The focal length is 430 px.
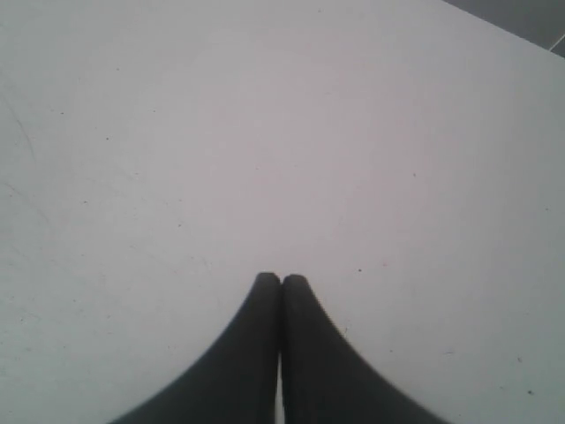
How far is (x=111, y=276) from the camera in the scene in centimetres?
25.2

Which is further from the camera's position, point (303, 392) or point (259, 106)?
point (259, 106)

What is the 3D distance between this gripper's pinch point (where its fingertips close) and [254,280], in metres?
0.149

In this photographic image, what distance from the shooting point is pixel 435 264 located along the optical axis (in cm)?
30.3

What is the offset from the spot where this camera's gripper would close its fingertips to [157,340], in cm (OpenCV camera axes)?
(-6.7, 4.9, 12.1)

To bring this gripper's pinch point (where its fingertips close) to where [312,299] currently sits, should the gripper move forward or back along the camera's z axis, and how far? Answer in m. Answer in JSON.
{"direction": "back", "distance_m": 0.019}

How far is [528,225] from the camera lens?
33.8 centimetres

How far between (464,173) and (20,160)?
1.042ft

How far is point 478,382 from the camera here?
0.270 m

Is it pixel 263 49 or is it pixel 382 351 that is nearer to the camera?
pixel 382 351

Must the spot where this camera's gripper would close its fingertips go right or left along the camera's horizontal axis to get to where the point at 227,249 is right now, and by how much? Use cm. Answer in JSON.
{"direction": "left", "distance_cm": 3.3}

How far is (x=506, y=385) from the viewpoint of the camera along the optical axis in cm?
27.3

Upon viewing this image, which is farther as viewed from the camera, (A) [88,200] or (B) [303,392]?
(A) [88,200]

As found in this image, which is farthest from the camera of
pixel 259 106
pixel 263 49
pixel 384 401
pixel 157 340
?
pixel 263 49

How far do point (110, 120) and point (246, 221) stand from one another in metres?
0.118

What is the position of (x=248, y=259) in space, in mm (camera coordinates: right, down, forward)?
(-21, 42, 275)

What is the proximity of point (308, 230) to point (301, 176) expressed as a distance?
0.141 feet

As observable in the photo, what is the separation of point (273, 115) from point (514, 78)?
0.819 ft

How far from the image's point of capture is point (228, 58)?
0.353m

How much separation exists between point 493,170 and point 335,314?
18.9 centimetres

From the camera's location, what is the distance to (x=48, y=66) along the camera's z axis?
311mm

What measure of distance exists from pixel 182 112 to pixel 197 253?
0.110 meters

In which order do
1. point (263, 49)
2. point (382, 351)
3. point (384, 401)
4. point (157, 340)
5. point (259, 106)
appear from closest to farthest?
point (384, 401) < point (157, 340) < point (382, 351) < point (259, 106) < point (263, 49)

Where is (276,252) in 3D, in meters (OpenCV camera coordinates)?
(-0.003, 0.038, 0.281)

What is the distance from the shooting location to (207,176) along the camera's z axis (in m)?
0.297

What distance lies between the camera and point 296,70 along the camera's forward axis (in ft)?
1.192

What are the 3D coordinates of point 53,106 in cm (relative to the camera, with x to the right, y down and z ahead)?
(-15.4, -5.9, 29.7)
